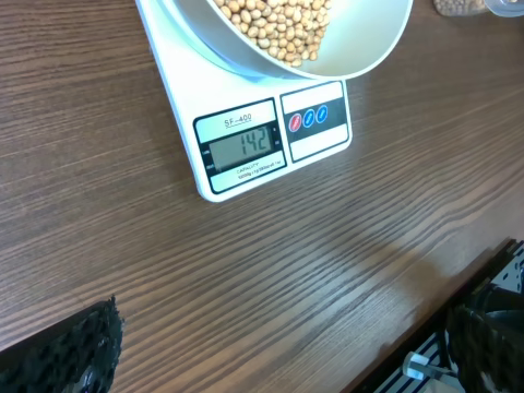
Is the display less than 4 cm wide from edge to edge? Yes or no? Yes
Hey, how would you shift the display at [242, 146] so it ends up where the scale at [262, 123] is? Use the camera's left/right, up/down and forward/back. 1.4 cm to the right, 1.8 cm up, 0.6 cm forward
